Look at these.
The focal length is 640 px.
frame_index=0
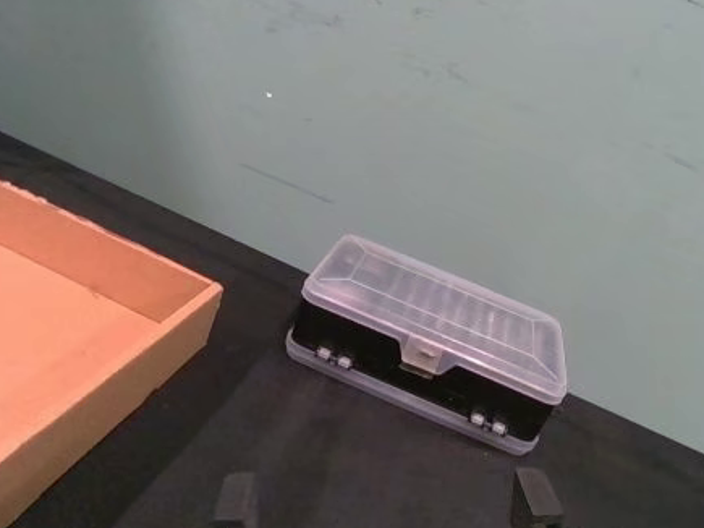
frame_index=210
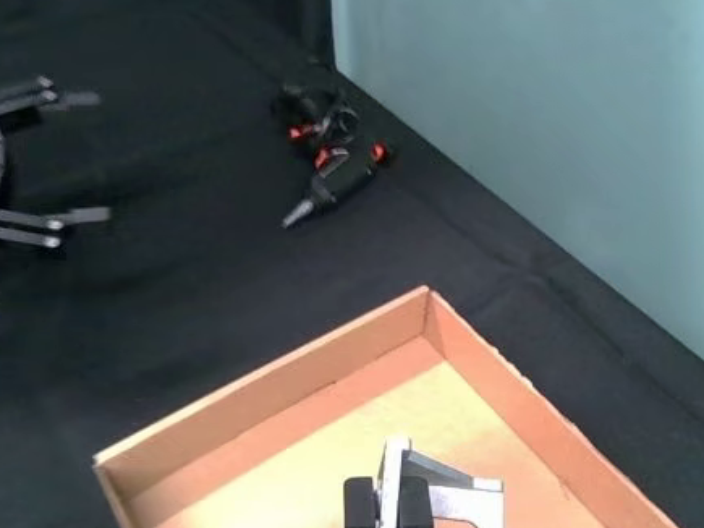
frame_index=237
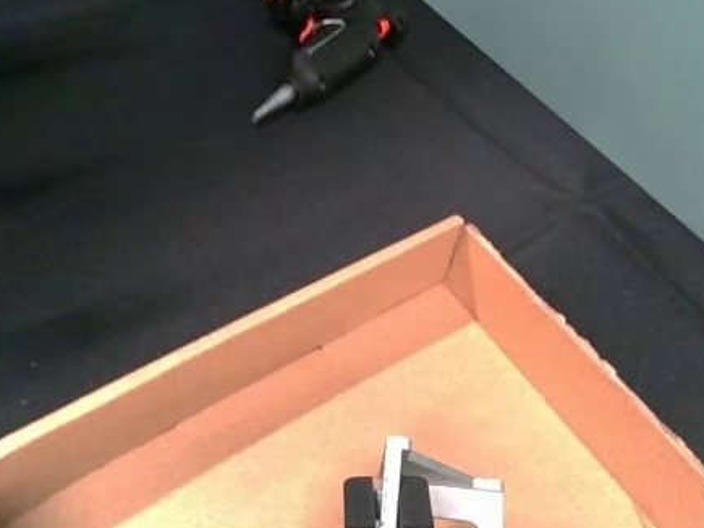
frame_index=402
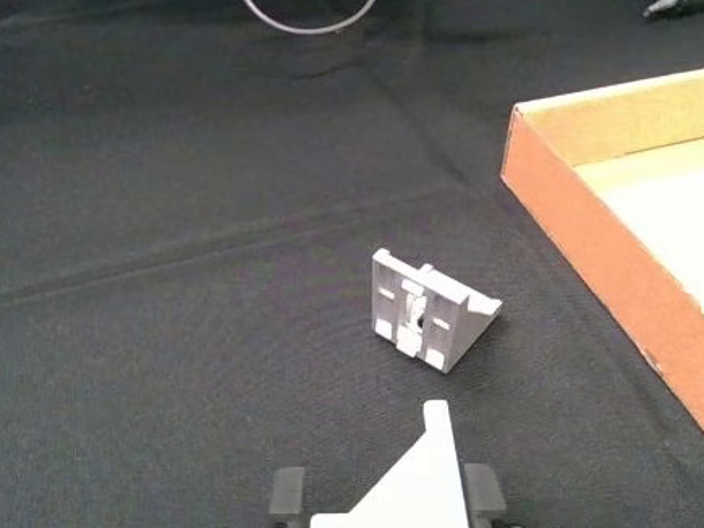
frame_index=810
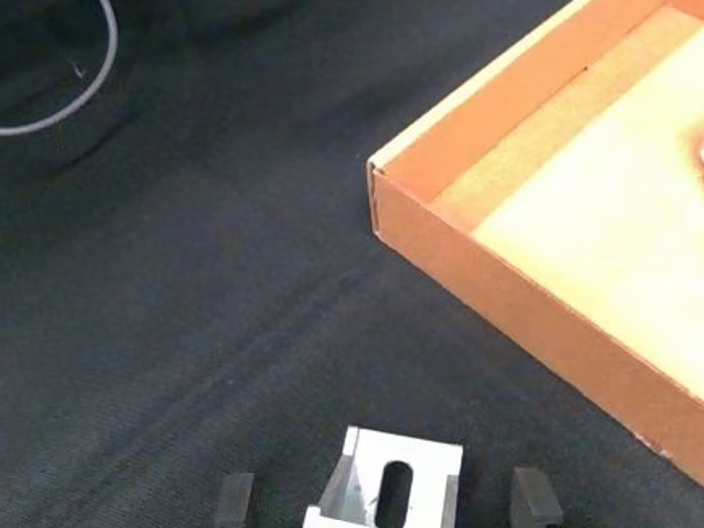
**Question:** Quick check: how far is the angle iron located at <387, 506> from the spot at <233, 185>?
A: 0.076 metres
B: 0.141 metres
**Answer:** B

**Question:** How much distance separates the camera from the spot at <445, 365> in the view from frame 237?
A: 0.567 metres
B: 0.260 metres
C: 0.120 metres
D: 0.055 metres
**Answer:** B

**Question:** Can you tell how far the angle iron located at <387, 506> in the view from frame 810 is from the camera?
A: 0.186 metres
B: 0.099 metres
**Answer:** A

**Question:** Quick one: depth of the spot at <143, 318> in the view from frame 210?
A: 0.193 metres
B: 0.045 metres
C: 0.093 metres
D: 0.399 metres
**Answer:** D

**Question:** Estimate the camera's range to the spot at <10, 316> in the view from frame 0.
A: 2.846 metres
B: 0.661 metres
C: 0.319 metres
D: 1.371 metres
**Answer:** C

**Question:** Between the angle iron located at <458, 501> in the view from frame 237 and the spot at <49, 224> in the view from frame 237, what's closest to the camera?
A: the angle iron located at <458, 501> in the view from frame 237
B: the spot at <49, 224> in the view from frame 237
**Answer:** A

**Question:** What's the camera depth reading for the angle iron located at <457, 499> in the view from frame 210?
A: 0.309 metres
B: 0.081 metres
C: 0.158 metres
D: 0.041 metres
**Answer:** C

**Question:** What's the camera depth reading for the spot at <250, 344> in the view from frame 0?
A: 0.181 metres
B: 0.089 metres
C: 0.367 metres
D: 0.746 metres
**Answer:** C

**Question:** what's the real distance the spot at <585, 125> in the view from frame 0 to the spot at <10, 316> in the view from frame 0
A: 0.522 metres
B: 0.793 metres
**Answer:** A

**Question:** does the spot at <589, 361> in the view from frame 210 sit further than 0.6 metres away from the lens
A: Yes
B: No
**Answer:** B

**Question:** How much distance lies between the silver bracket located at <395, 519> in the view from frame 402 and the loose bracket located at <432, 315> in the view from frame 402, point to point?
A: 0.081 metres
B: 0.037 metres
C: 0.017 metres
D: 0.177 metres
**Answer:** A

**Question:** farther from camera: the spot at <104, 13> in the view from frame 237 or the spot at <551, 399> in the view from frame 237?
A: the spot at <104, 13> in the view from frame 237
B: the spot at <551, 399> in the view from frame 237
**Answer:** A

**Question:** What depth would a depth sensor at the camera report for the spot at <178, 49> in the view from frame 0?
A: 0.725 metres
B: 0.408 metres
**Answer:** A

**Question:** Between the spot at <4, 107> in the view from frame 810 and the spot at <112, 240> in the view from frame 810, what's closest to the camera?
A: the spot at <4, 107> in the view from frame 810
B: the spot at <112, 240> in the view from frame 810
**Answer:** B

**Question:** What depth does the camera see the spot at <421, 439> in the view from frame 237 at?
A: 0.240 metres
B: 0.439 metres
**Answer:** A

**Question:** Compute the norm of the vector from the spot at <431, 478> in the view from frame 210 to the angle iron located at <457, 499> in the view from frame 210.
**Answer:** 0.008 metres.

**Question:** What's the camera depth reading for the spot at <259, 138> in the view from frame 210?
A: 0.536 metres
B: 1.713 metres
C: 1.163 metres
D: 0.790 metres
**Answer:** A

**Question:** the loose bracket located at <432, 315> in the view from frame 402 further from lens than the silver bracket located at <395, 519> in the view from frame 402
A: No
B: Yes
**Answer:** B

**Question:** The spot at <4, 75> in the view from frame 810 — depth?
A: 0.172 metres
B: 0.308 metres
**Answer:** B

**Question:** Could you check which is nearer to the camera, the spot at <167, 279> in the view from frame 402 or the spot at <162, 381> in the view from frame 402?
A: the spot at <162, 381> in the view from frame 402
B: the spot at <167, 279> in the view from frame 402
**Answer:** A

